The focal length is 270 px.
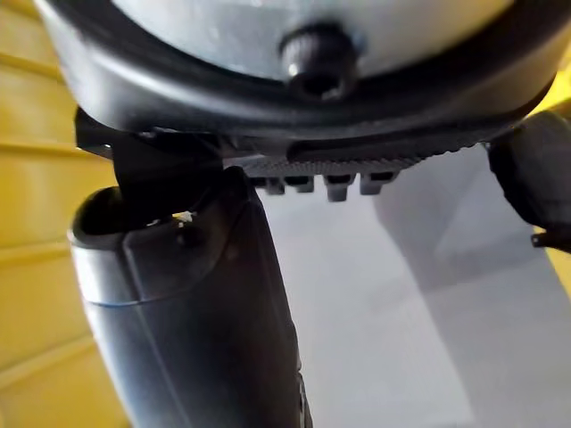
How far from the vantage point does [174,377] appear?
68 millimetres

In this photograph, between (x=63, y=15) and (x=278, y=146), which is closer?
(x=63, y=15)

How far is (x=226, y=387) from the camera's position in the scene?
0.069m

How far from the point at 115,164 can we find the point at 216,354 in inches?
2.05

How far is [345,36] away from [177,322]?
0.070 m

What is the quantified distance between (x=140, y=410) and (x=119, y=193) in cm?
5.8

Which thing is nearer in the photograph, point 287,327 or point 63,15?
point 63,15

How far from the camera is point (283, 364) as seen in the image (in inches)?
3.17

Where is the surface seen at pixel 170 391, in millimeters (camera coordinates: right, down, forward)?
(-31, 44, 69)

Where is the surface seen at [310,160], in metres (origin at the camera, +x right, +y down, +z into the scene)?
(0.006, -0.017, 0.078)

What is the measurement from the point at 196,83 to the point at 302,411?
114mm

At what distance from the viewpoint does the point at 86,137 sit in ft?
0.214

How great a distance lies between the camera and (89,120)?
0.065 meters

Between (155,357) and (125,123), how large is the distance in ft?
0.187

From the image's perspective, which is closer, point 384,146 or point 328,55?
point 328,55

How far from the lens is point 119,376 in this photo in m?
0.072

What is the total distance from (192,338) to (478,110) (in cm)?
8.6

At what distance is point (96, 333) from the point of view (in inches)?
2.88

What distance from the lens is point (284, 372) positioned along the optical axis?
0.081 metres

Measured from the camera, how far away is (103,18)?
0.157 feet

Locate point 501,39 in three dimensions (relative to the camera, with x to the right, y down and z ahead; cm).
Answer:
(3.9, -3.3, 5.0)
